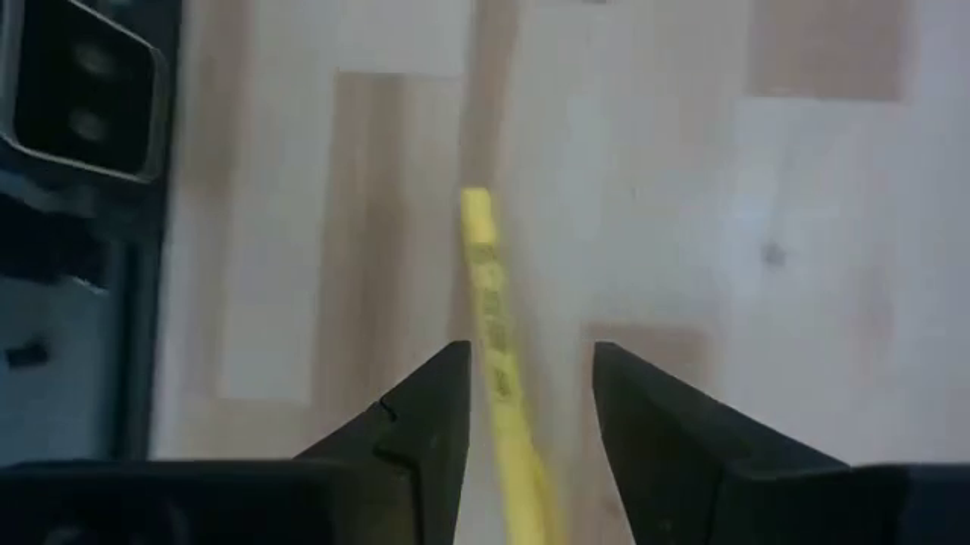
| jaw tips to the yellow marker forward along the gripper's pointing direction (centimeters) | 2.0 |
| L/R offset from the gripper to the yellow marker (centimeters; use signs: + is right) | 0.5 |
